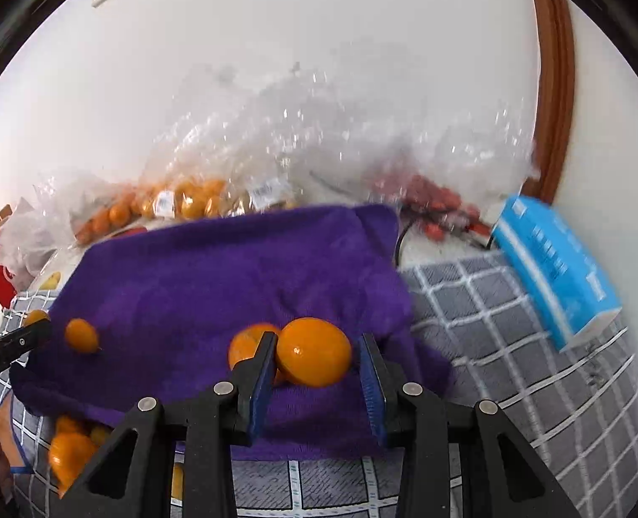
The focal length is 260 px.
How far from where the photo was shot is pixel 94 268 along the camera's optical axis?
220mm

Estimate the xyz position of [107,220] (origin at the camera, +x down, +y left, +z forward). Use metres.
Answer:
(-0.071, 0.356, 0.327)

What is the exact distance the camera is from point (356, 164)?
0.26m

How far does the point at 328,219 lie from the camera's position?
0.831ft

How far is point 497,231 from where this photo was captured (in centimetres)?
23.4

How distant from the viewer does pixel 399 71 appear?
0.30 m

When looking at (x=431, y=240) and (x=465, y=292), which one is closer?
(x=465, y=292)

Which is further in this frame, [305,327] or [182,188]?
[182,188]

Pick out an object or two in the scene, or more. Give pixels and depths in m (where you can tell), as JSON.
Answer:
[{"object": "blue tissue pack", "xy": [557, 261]}, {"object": "grey checked cloth", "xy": [502, 345], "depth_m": 0.153}, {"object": "towel", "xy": [212, 278], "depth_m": 0.228}, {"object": "orange", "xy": [314, 351], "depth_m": 0.099}]

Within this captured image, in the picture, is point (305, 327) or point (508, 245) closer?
point (305, 327)

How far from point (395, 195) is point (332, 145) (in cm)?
8.9

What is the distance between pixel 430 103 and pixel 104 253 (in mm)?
498

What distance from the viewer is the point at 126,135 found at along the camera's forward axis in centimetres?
33.1

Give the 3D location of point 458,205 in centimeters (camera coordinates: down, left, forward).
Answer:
(-6.7, -17.0, 28.0)

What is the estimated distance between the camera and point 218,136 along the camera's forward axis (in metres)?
0.31

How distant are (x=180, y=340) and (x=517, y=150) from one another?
17.25 inches

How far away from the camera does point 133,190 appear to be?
0.36m

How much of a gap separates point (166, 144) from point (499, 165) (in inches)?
18.82
